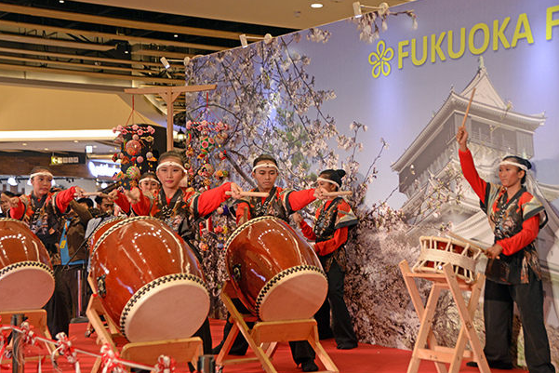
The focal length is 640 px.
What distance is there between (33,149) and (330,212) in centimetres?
1237

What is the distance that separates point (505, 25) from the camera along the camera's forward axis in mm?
4165

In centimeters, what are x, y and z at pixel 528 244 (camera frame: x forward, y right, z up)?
(379, 146, -34)

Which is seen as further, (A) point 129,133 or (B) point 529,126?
(A) point 129,133

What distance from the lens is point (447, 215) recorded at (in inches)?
177

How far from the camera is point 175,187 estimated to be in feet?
13.2

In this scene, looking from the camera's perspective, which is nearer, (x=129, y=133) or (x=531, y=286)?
(x=531, y=286)

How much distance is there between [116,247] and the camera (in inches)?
125

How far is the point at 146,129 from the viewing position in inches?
264

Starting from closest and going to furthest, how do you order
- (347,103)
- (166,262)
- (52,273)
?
(166,262)
(52,273)
(347,103)

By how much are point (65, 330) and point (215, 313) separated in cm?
184

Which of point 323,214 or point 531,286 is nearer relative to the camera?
point 531,286

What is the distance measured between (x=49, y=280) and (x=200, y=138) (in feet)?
8.20

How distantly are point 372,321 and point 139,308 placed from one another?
8.31 feet

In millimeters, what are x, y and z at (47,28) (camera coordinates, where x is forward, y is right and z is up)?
(7674, -2777, 1896)

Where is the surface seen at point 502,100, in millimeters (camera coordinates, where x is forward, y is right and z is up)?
(4210, 1453, 557)

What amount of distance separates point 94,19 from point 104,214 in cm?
236

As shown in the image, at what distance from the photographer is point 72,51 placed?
8.93 meters

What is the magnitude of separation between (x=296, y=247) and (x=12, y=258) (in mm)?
1910

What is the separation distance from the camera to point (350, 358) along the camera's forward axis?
4.45m

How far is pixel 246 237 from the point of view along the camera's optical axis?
370 centimetres

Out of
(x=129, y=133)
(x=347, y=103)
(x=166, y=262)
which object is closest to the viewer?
(x=166, y=262)

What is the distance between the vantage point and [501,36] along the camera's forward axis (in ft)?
13.7
